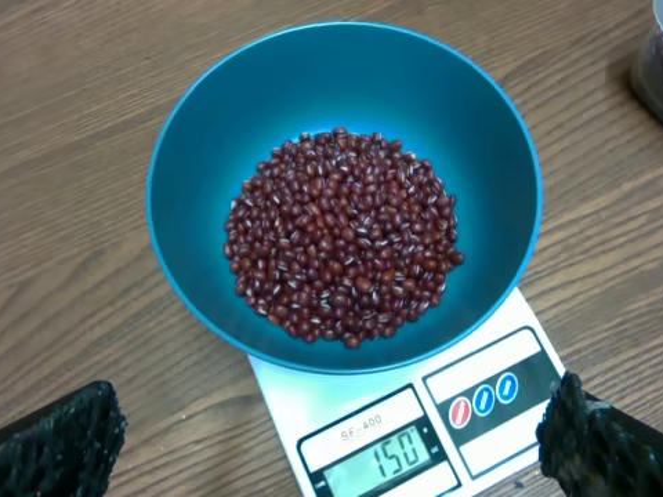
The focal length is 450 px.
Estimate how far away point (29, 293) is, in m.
0.282
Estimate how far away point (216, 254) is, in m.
0.230
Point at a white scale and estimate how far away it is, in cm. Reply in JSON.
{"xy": [417, 430], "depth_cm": 23.1}
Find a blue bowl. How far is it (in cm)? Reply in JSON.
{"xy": [362, 76], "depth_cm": 23.9}
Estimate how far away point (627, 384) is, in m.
0.254
